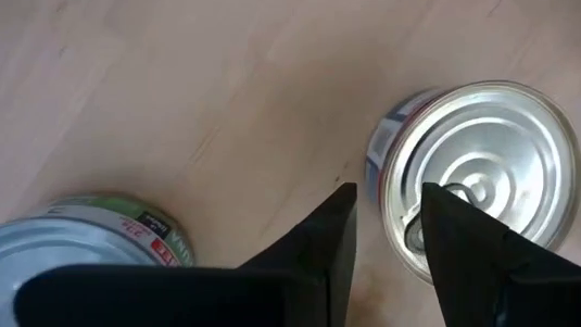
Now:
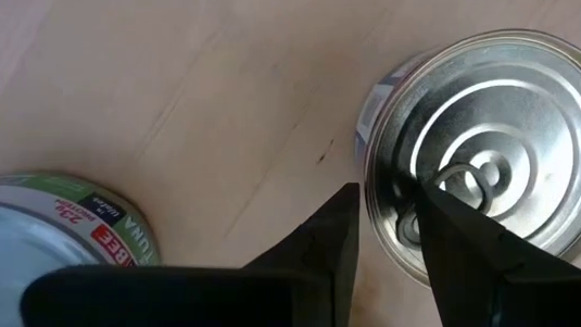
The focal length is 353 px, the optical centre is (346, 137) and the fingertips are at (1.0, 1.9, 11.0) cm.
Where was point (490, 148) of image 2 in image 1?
[478, 171]
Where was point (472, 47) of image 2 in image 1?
[465, 93]
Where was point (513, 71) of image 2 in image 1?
[496, 111]
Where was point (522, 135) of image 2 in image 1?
[503, 161]
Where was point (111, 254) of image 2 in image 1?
[166, 262]
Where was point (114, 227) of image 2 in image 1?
[165, 240]
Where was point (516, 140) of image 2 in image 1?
[498, 165]
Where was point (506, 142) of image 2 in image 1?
[491, 167]
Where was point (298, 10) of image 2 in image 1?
[320, 57]
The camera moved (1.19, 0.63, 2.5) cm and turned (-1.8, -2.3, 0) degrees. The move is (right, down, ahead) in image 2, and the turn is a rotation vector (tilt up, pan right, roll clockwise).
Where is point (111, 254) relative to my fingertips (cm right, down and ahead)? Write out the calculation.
In image 1: (166, 262)
Lens distortion: small
With the camera's turn undone = (166, 262) rotated by (1.8, 2.3, 0) degrees = (185, 247)
Shift in x = 185 − 111 = 74 px
Pixels from centre = 185 − 346 = -161 px
Depth = (focal length × move right − pixels from centre × move ahead) ÷ shift = (353 × 1.19 − (-161) × 2.5) ÷ 74 = (420.07 − (-402.5)) ÷ 74 = 822.57 ÷ 74 = 11.1 cm
Right of the camera = (x − centre x) × depth ÷ focal length = (111 − 346) × 11.1 ÷ 353 = -7.4 cm
Down from the camera = (y − centre y) × depth ÷ focal length = (254 − 137) × 11.1 ÷ 353 = 3.7 cm
From the fingertips = (right, down, depth) − fingertips = (-7.4, 3.7, 11.1) − (1.0, 1.9, 11.0) = (-8.4, 1.8, 0.1) cm
Between the fingers? no
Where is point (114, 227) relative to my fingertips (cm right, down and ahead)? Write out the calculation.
In image 1: (165, 240)
Lens distortion: small
With the camera's turn undone = (165, 240) rotated by (1.8, 2.3, 0) degrees = (184, 226)
Shift in x = 184 − 114 = 70 px
Pixels from centre = 184 − 346 = -162 px
Depth = (focal length × move right − pixels from centre × move ahead) ÷ shift = (353 × 1.19 − (-162) × 2.5) ÷ 70 = (420.07 − (-405)) ÷ 70 = 825.07 ÷ 70 = 11.8 cm
Right of the camera = (x − centre x) × depth ÷ focal length = (114 − 346) × 11.8 ÷ 353 = -7.8 cm
Down from the camera = (y − centre y) × depth ÷ focal length = (227 − 137) × 11.8 ÷ 353 = 3.0 cm
From the fingertips = (right, down, depth) − fingertips = (-7.8, 3.0, 11.8) − (1.0, 1.9, 11.0) = (-8.8, 1.1, 0.8) cm
Between the fingers? no
